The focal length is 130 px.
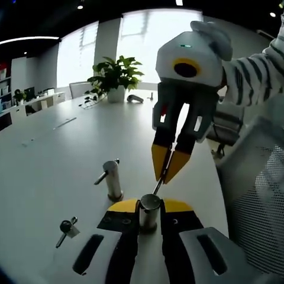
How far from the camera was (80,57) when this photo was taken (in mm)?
2536

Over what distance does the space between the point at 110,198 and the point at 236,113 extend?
1.957 metres

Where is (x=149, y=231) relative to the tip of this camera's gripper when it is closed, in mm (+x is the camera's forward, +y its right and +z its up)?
(20, -1, -56)

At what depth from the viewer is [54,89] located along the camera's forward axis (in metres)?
3.207

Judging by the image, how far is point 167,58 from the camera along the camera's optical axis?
3.90 inches

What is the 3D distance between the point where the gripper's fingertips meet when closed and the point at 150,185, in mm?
98

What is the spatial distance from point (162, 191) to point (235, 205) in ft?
0.494

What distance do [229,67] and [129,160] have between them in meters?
0.266

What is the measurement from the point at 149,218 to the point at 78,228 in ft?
0.339

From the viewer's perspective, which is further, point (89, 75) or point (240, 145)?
point (89, 75)

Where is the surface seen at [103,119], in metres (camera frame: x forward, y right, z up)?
(0.517, -0.167, 0.095)

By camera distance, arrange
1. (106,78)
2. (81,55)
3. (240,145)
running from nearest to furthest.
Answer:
(240,145)
(106,78)
(81,55)

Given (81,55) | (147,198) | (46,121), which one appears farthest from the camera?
(81,55)

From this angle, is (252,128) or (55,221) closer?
(55,221)

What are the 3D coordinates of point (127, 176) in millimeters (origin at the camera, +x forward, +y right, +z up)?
(230, -28, -64)

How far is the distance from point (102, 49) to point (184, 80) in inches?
122.69

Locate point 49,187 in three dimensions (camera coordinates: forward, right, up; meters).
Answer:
(0.178, -0.176, -0.085)

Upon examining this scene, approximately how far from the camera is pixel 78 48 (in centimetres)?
241.3

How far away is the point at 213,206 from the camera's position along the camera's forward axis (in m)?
0.164

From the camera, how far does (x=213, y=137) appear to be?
1.228 m

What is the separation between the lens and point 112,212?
86 millimetres

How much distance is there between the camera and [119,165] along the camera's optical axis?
25.7 centimetres

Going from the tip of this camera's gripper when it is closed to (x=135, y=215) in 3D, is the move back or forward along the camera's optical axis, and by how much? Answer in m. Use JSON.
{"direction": "back", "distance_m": 0.030}

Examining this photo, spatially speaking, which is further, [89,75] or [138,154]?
[89,75]

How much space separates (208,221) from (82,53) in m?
3.836

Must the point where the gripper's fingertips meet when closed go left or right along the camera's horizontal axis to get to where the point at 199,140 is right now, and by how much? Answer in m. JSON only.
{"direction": "right", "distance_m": 0.058}

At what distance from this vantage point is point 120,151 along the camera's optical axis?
1.001 feet
